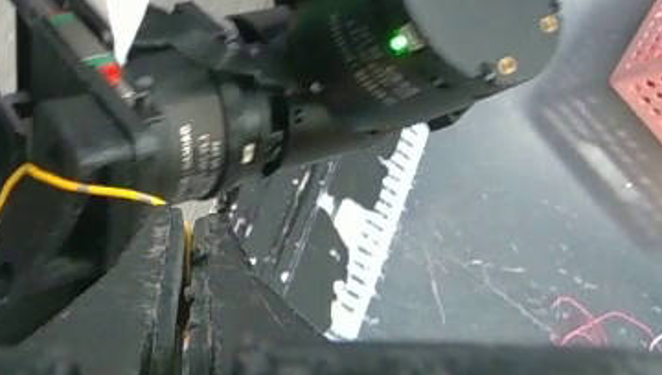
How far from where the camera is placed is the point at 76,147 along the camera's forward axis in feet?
0.508

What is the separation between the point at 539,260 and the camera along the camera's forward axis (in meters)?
0.703

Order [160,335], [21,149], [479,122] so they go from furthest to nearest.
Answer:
[479,122]
[21,149]
[160,335]

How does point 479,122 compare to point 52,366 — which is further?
point 479,122

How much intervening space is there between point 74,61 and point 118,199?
1.47 inches

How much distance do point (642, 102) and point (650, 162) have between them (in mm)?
58

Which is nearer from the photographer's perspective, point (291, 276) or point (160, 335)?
point (160, 335)

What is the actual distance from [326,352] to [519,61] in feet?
0.594

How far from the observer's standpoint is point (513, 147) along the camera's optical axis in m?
0.710

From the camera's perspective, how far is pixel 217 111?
0.231 metres

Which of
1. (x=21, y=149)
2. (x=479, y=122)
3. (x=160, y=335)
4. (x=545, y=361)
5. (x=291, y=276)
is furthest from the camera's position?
(x=479, y=122)

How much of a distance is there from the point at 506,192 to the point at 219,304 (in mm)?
624

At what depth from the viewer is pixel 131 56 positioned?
22.5cm

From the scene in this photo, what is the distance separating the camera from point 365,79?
21.9cm

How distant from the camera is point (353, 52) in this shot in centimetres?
21.6

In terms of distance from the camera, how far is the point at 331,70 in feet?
0.745

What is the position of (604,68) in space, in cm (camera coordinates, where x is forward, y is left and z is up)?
(78.8, -25.0, 11.3)

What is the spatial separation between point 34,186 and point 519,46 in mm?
123

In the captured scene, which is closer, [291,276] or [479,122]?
[291,276]

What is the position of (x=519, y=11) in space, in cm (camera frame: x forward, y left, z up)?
(20.9, -4.7, 4.5)

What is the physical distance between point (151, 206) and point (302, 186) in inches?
16.66

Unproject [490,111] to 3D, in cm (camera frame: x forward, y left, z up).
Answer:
(70.4, -13.1, 6.6)

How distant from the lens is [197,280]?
0.105 meters
